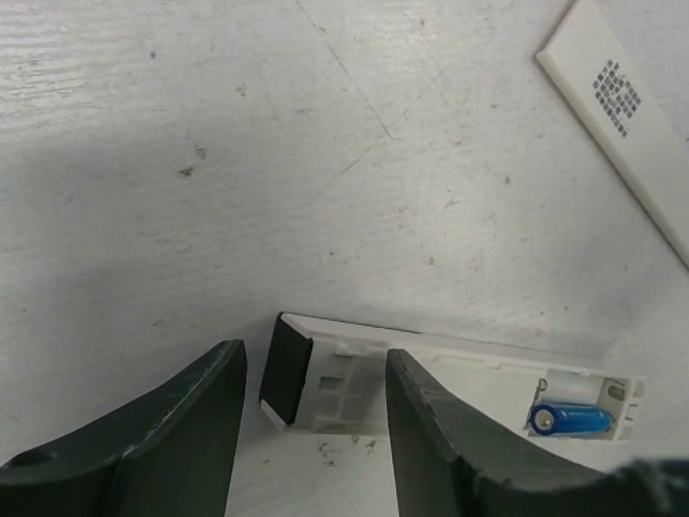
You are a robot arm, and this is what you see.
Query: Estimate depth: the spot at <440, 171>.
A) 29 centimeters B) 18 centimeters
Result: B
Query: how far away is the spot at <398, 223> from the camera in this shot
A) 78 centimeters B) 17 centimeters C) 164 centimeters D) 37 centimeters
Result: B
Query: Camera distance of the spot at <495, 407>?
A) 6 centimeters B) 18 centimeters C) 12 centimeters D) 8 centimeters
Result: B
Query: Give me the range from the camera to the spot at <559, 74>.
A) 19 centimeters B) 13 centimeters C) 9 centimeters D) 6 centimeters
Result: A
